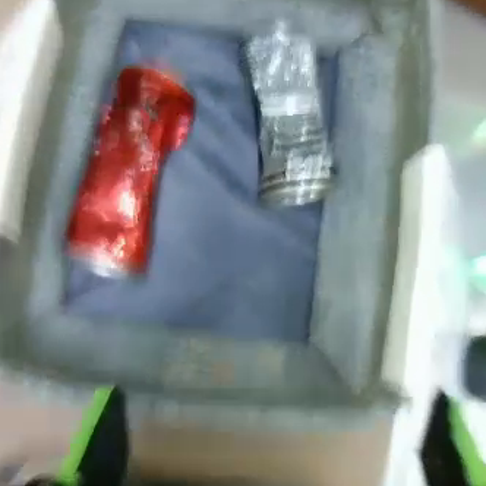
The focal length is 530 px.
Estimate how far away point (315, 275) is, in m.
0.349
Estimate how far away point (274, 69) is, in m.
0.325
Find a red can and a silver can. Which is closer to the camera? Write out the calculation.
Red can: at (128, 170), depth ~ 29.2 cm
Silver can: at (292, 114), depth ~ 32.9 cm
Depths: 29.2 < 32.9
Closer to the camera: red can
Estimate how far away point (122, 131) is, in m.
0.295
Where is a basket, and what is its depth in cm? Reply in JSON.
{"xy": [207, 363], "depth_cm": 31.6}
